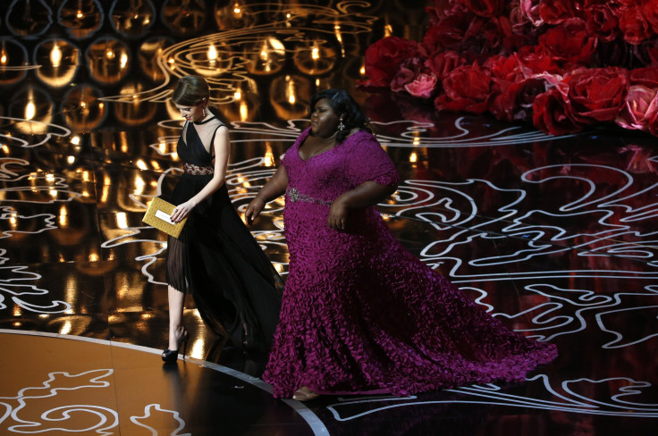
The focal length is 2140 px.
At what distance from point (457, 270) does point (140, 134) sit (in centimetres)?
550

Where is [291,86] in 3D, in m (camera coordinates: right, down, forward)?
(-0.34, -1.21, 19.52)

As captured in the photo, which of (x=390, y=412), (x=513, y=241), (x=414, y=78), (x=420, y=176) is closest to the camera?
(x=390, y=412)

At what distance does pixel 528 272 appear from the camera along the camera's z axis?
11.4 m

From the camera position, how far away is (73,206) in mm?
13383

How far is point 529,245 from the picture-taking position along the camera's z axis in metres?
12.2

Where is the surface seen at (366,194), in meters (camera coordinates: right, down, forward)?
(0.14, -0.09, 8.09)

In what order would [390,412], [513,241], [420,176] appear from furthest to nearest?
[420,176] → [513,241] → [390,412]

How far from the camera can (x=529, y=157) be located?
1540 centimetres

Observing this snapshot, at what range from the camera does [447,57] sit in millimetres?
18219

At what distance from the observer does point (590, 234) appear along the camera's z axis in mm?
12516

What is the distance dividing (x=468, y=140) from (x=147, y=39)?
6754 millimetres

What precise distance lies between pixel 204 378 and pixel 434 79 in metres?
9.81

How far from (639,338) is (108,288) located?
283cm

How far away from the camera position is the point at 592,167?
1487 centimetres

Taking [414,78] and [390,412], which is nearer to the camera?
[390,412]

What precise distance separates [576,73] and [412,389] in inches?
319

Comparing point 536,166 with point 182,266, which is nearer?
point 182,266

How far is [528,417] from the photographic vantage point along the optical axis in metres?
8.10

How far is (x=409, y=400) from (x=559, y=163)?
6.98 metres

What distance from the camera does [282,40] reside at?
22437mm

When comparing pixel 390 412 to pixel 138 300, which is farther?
pixel 138 300

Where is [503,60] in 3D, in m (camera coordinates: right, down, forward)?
(1.42, -1.28, 17.34)
